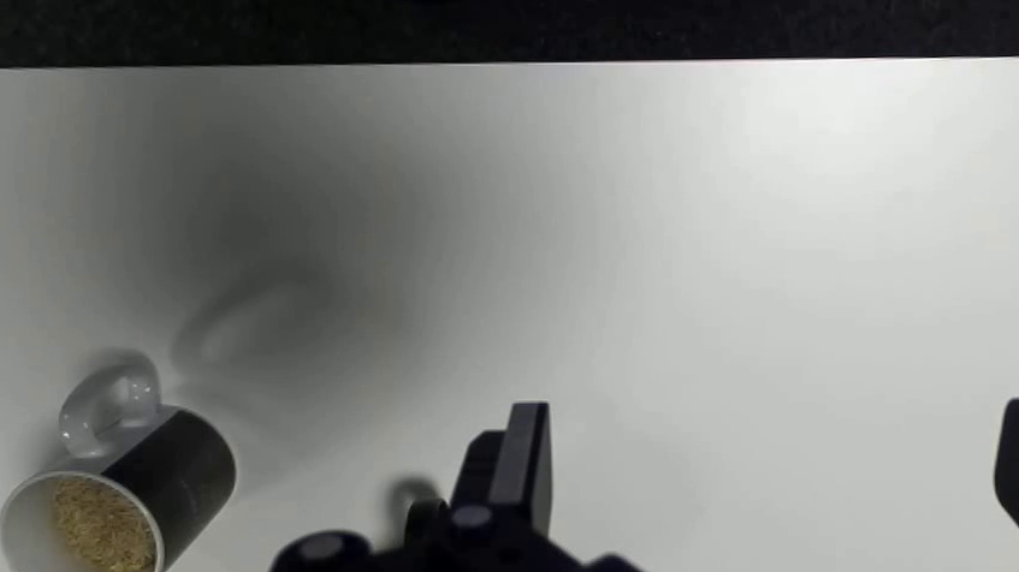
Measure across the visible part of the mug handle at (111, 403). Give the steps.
Actual span ≈ 7.4 cm
Endpoints: (61, 439), (155, 374)
Span in pixels = sqrt((155 - 61)^2 + (439 - 374)^2) = 114 px
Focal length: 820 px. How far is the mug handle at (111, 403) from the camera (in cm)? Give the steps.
Depth = focal length * actual span / span in pixels = 820 * 7.4 / 114 = 53.2 cm
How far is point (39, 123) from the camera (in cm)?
49.1
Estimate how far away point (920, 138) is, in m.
0.497
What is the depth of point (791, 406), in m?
0.546
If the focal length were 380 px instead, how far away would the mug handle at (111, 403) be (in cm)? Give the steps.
Depth = focal length * actual span / span in pixels = 380 * 7.4 / 114 = 24.7 cm
